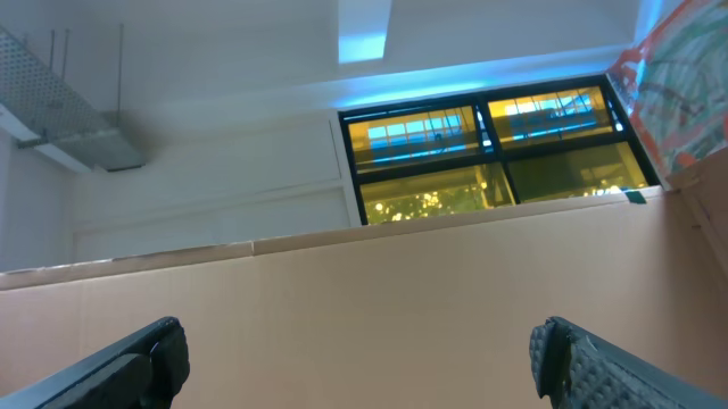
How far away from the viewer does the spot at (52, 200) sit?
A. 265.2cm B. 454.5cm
A

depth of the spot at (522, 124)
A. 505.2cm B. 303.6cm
B

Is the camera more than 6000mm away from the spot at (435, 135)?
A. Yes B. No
B

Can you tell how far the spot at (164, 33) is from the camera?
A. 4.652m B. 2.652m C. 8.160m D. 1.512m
B

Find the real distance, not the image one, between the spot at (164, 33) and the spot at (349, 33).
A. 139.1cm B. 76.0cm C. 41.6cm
A

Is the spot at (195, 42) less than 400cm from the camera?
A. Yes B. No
A

